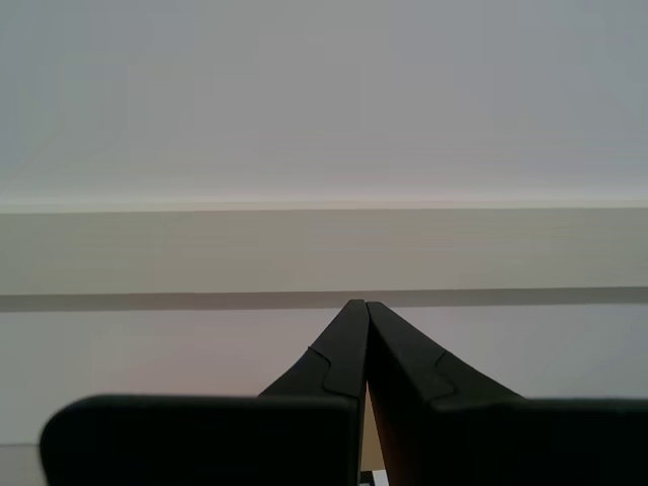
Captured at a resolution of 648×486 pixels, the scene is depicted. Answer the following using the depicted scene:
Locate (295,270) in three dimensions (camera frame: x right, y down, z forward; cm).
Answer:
(-1.3, 1.3, 18.8)

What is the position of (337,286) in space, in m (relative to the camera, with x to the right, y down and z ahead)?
(0.007, 0.020, 0.190)

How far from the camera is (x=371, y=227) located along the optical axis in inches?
7.30

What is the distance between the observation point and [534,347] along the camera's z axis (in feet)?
0.652

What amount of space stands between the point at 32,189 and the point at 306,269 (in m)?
0.127

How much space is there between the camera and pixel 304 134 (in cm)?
17.6

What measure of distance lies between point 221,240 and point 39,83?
0.101 m

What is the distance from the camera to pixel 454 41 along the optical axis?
0.172 metres

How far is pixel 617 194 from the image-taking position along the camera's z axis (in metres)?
0.186

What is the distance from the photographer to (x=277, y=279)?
189 millimetres

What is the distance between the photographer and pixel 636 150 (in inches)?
7.19

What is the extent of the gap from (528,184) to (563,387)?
10.6 cm

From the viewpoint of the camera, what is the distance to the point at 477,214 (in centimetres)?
18.5

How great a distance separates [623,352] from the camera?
0.200 meters

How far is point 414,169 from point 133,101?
0.415 ft

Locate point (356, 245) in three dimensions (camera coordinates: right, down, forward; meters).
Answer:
(0.016, 0.001, 0.187)

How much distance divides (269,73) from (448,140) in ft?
0.274

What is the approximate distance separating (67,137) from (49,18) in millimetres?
48
